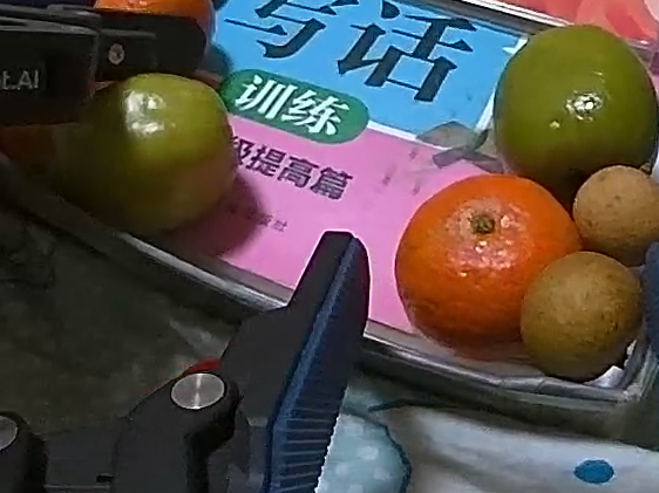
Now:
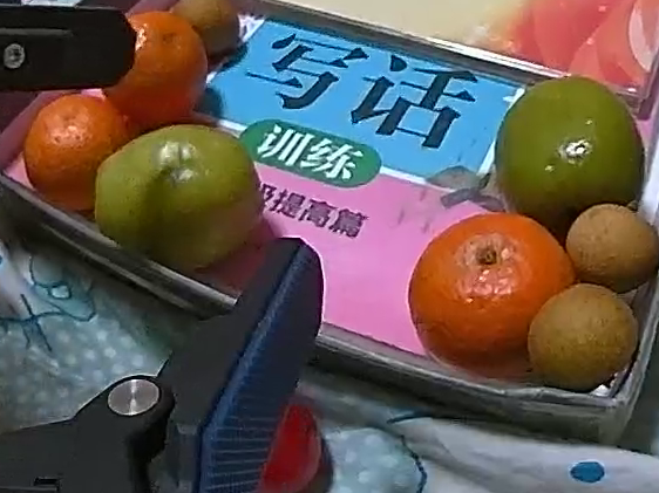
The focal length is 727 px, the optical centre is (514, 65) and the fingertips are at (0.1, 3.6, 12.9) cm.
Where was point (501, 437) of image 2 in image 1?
[493, 429]
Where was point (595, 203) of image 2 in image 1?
[604, 164]
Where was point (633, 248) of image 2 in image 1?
[648, 217]
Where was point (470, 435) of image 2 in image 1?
[460, 426]
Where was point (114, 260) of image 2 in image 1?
[78, 226]
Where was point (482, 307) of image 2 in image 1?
[478, 282]
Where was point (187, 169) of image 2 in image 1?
[151, 121]
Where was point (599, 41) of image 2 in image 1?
out of view
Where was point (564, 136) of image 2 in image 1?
[571, 90]
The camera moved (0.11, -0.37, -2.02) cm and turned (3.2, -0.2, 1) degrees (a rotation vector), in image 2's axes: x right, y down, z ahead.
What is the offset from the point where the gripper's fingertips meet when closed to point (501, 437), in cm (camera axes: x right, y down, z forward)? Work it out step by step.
Same point in image 1: (493, 429)
Lens distortion: too large to triangulate
Depth by eye ≈ 14.3 cm
Right of the camera ≈ -0.3 cm
Down from the camera ≈ 8.1 cm
Offset = (right, down, depth) - fingertips = (-0.3, 8.1, 14.3) - (0.1, 3.6, 12.9) = (-0.4, 4.5, 1.4) cm
Is that point where the fingertips would close? no
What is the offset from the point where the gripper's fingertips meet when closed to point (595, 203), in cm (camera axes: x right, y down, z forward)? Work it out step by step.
Same point in image 1: (604, 164)
Lens distortion: small
With the camera's turn undone = (604, 164) rotated by (-3.2, 0.2, -1) degrees = (610, 204)
Disparity in x = 610 - 595 = 15 px
Pixels from centre = 610 - 514 = 96 px
Depth = (focal length * move right - pixels from centre * move ahead) / disparity = (727 * 0.11 - 96 * (-2.02)) / 15 = (79.97 - (-193.92)) / 15 = 273.89 / 15 = 18.3 cm
Right of the camera = (x - centre x) * depth / focal length = (595 - 514) * 18.3 / 727 = 2.0 cm
Down from the camera = (y - centre y) * depth / focal length = (203 - 65) * 18.3 / 727 = 3.5 cm
Offset = (right, down, depth) - fingertips = (2.0, 3.5, 18.3) - (0.1, 3.6, 12.9) = (1.9, -0.1, 5.4) cm
Is that point where the fingertips would close? no
